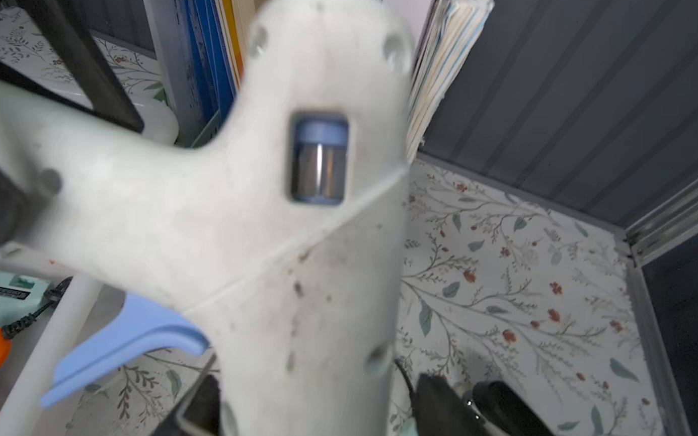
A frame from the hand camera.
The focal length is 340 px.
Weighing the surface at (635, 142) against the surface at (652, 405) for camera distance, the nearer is the surface at (652, 405).
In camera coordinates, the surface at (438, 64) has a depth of 29.8 cm.
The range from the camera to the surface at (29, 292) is 29.2 cm.
